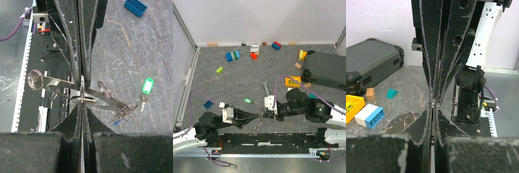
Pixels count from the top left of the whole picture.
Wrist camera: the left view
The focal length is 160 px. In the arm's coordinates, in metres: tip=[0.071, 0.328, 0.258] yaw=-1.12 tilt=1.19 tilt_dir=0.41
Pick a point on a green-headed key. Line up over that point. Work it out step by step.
Green-headed key: at (148, 86)
Going straight down, the gripper lands at: (75, 123)
Error right in the image ≈ 0.195 m
Error up in the image ≈ 0.098 m
Image right, in the arm's axes = (cos(yaw), sin(yaw)) = (cos(-1.12), sin(-1.12)) = (0.436, -0.900)
Image up, in the arm's axes = (-sin(yaw), cos(yaw)) = (0.900, 0.436)
Move = error right × image right + error up × image up = 0.195 × (0.436, -0.900) + 0.098 × (0.900, 0.436) = (0.173, -0.133) m
Target = tip + move = (0.071, 0.328) + (0.173, -0.133) = (0.244, 0.195) m
Length of the move = √(0.173² + (-0.133)²) = 0.218 m
Already lined up (within 0.02 m)? 0.218 ≥ 0.02, so no
